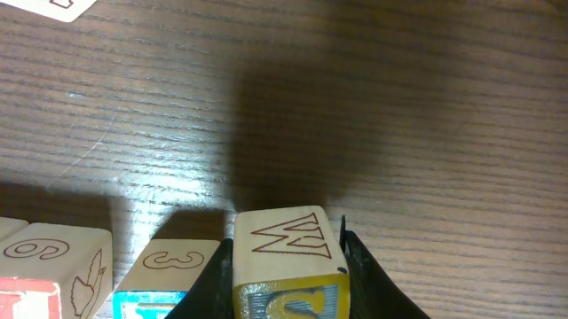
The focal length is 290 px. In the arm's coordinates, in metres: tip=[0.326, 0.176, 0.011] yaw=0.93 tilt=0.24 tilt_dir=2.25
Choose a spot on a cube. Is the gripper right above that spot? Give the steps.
Cube: pixel (290, 273)
Spot straight below the gripper: (280, 263)
Error right in the picture ~ 0.002 m
Error up in the picture ~ 0.008 m (measured in the arm's xy plane; from this camera angle, the point appears below the landing spot)
Picture right, in the arm's axes = (cos(yaw), sin(yaw)) = (cos(0.93), sin(0.93)) = (0.598, 0.802)
Picture up, in the arm's axes = (-sin(yaw), cos(yaw)) = (-0.802, 0.598)
Move = error right * picture right + error up * picture up = 0.002 * (0.598, 0.802) + 0.008 * (-0.802, 0.598) = (-0.005, 0.006) m
New position = tip + move = (0.326, 0.176) + (-0.005, 0.006) = (0.321, 0.182) m
Distance to move = sqrt((-0.005)**2 + 0.006**2) = 0.008 m
Lined up (within 0.02 m)? 0.008 < 0.02, so yes
